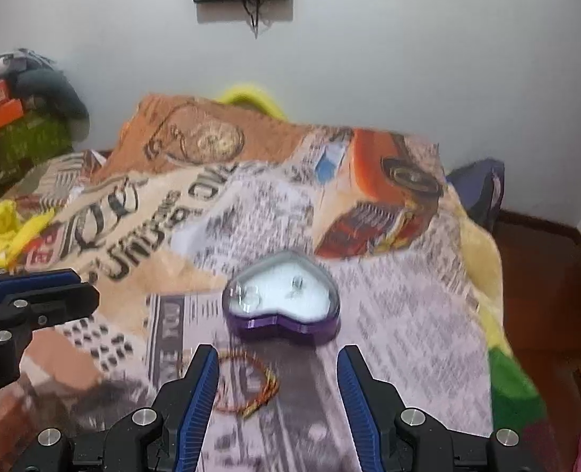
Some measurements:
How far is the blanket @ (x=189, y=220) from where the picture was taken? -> Depth: 372 mm.
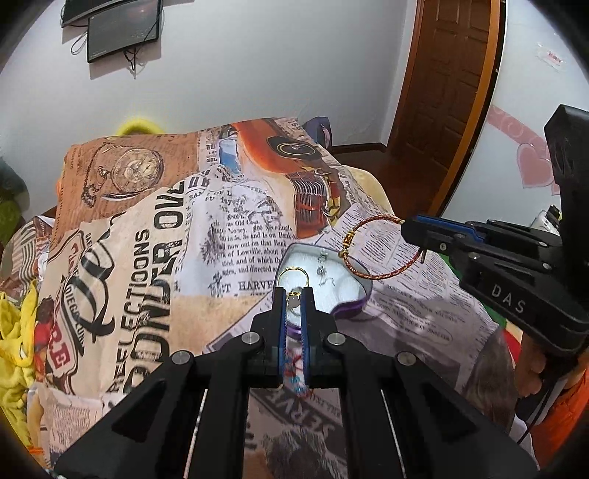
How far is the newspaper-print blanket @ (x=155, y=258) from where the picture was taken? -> Depth: 231 mm.
